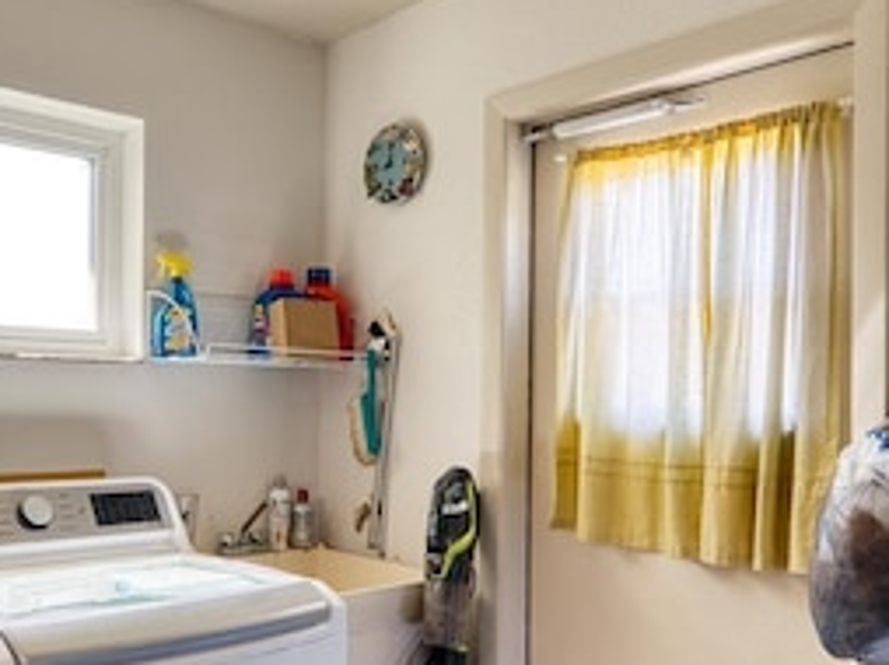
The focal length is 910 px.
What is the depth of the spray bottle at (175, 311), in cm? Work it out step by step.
Endpoints: (175, 250), (174, 359)
Physical span ≈ 27.8 cm
Apparent span = √((175 - 174)² + (359 - 250)²) = 109 px
Depth = focal length · physical span / apparent span = 910 · 27.8 / 109 = 232.1 cm
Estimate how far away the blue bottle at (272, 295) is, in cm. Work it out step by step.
Endpoints: (292, 269), (248, 344)
Physical span ≈ 24.5 cm
Apparent span = √((292 - 248)² + (344 - 269)²) = 87 px
Depth = focal length · physical span / apparent span = 910 · 24.5 / 87 = 256.3 cm
